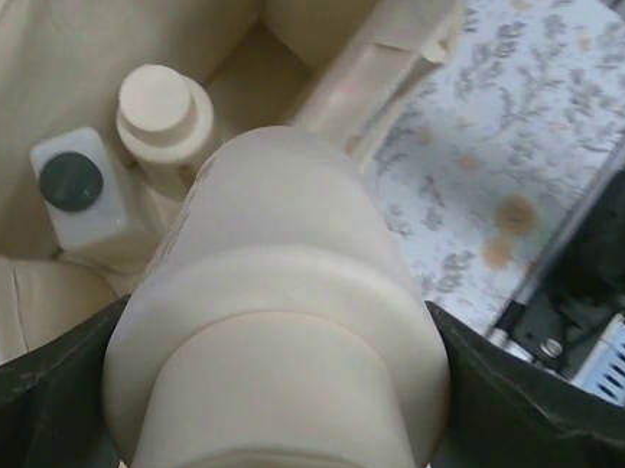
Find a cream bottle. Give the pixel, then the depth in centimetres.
<165, 116>, 36 cm
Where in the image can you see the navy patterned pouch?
I don't see any navy patterned pouch in this image.
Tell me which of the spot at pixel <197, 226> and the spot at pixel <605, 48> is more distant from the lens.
the spot at pixel <605, 48>
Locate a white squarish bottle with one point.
<88, 195>
